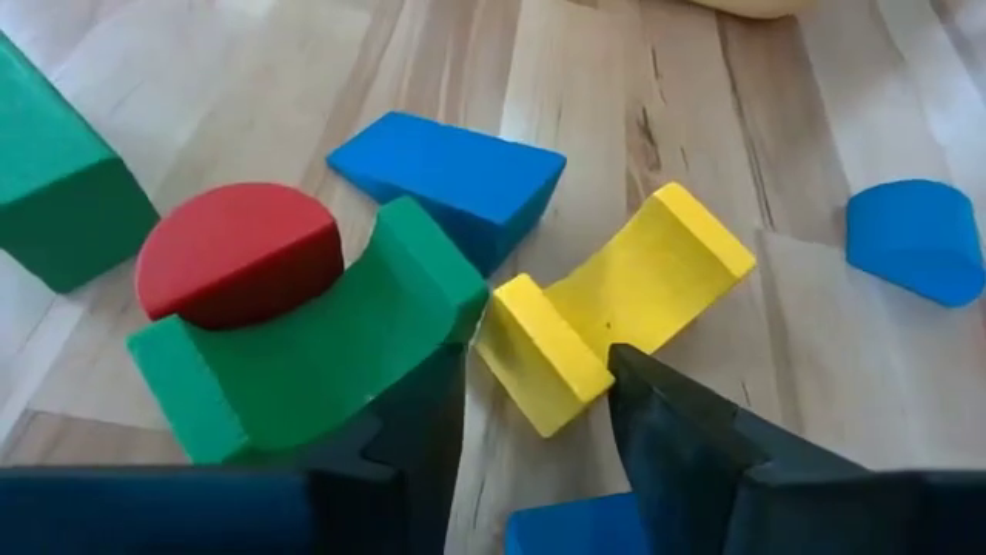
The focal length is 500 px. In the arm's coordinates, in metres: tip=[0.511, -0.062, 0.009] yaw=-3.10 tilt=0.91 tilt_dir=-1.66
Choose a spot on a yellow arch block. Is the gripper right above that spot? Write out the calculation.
Yellow arch block: pixel (618, 301)
Where the gripper would land: (542, 369)
Gap right in the image ≈ 0.018 m
Gap up in the image ≈ 0.016 m
Image right, in the arm's axes = (cos(yaw), sin(yaw)) = (cos(-3.10), sin(-3.10)) = (-0.999, -0.042)
Image up, in the arm's axes = (-sin(yaw), cos(yaw)) = (0.042, -0.999)
Move = gap right * image right + gap up * image up = 0.018 * (-0.999, -0.042) + 0.016 * (0.042, -0.999) = (-0.017, -0.017) m
Goal = tip + move = (0.511, -0.062) + (-0.017, -0.017) = (0.494, -0.079) m
Distance to move = sqrt((-0.017)^2 + (-0.017)^2) = 0.024 m
Lined up (within 0.02 m)? 0.024 >= 0.02, so no
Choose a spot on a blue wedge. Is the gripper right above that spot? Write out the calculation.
Blue wedge: pixel (455, 170)
Where the gripper would land: (542, 369)
Gap right in the image ≈ -0.022 m
Gap up in the image ≈ 0.052 m
Image right, in the arm's axes = (cos(yaw), sin(yaw)) = (cos(-3.10), sin(-3.10)) = (-0.999, -0.042)
Image up, in the arm's axes = (-sin(yaw), cos(yaw)) = (0.042, -0.999)
Move = gap right * image right + gap up * image up = -0.022 * (-0.999, -0.042) + 0.052 * (0.042, -0.999) = (0.024, -0.051) m
Goal = tip + move = (0.511, -0.062) + (0.024, -0.051) = (0.535, -0.113) m
Distance to move = sqrt(0.024^2 + (-0.051)^2) = 0.056 m
Lined up (within 0.02 m)? 0.056 >= 0.02, so no
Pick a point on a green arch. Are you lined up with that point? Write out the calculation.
Green arch: pixel (308, 347)
Where the gripper would land: (542, 369)
Gap right in the image ≈ -0.051 m
Gap up in the image ≈ 0.003 m
Image right, in the arm's axes = (cos(yaw), sin(yaw)) = (cos(-3.10), sin(-3.10)) = (-0.999, -0.042)
Image up, in the arm's axes = (-sin(yaw), cos(yaw)) = (0.042, -0.999)
Move = gap right * image right + gap up * image up = -0.051 * (-0.999, -0.042) + 0.003 * (0.042, -0.999) = (0.051, -0.001) m
Goal = tip + move = (0.511, -0.062) + (0.051, -0.001) = (0.562, -0.063) m
Distance to move = sqrt(0.051^2 + (-0.001)^2) = 0.051 m
Lined up (within 0.02 m)? 0.051 >= 0.02, so no
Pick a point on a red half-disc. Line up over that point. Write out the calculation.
Red half-disc: pixel (239, 270)
Where the gripper would land: (542, 369)
Gap right in the image ≈ -0.062 m
Gap up in the image ≈ 0.010 m
Image right, in the arm's axes = (cos(yaw), sin(yaw)) = (cos(-3.10), sin(-3.10)) = (-0.999, -0.042)
Image up, in the arm's axes = (-sin(yaw), cos(yaw)) = (0.042, -0.999)
Move = gap right * image right + gap up * image up = -0.062 * (-0.999, -0.042) + 0.010 * (0.042, -0.999) = (0.062, -0.007) m
Goal = tip + move = (0.511, -0.062) + (0.062, -0.007) = (0.573, -0.069) m
Distance to move = sqrt(0.062^2 + (-0.007)^2) = 0.062 m
Lined up already (within 0.02 m)? 0.062 >= 0.02, so no
